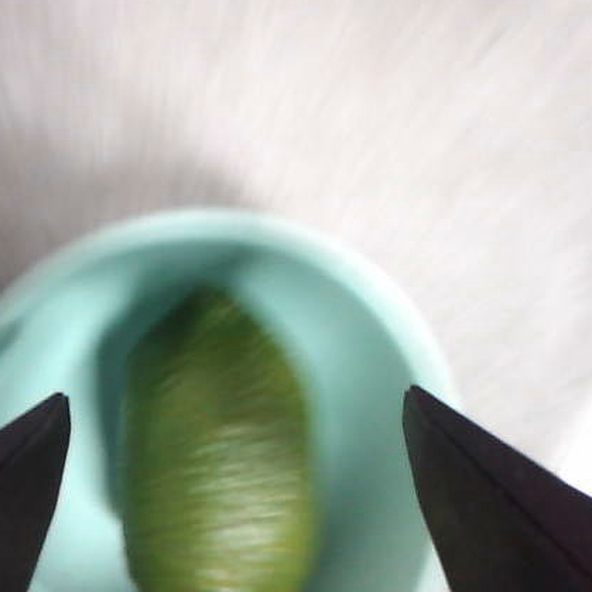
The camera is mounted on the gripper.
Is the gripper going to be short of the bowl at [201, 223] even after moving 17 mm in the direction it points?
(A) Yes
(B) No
(A)
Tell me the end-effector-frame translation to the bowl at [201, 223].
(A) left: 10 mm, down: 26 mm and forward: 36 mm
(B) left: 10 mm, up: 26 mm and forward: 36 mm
(B)
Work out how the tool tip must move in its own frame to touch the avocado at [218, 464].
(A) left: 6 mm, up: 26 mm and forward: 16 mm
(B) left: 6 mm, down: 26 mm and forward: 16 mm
(B)
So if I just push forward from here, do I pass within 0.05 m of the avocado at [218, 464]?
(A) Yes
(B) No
(A)
